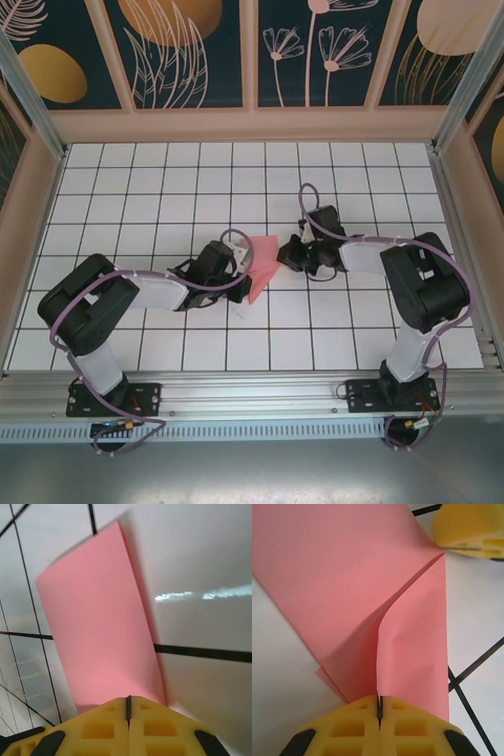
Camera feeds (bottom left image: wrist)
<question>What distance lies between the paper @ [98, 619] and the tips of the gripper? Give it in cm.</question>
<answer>5.3 centimetres</answer>
